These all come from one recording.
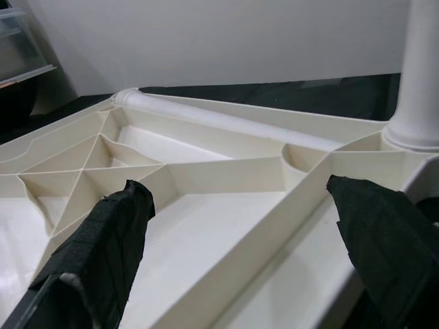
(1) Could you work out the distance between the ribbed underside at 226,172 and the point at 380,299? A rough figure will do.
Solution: 7 inches.
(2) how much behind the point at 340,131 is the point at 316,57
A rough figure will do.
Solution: 7 inches.
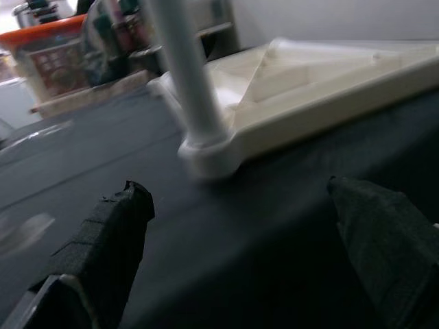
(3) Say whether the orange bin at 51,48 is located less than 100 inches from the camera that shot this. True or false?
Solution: True.
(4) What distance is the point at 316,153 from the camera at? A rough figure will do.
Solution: 10 inches.
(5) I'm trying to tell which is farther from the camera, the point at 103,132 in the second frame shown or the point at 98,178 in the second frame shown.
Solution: The point at 103,132 in the second frame shown.
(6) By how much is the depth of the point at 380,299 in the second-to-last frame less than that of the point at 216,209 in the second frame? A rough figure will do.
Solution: 6 inches.
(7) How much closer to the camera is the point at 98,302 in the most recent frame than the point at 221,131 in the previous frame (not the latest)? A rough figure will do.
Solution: 9 inches.
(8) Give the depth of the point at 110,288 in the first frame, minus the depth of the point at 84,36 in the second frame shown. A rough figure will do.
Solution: -37 inches.
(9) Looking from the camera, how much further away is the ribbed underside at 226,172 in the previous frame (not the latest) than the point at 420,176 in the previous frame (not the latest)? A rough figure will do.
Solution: 2 inches.
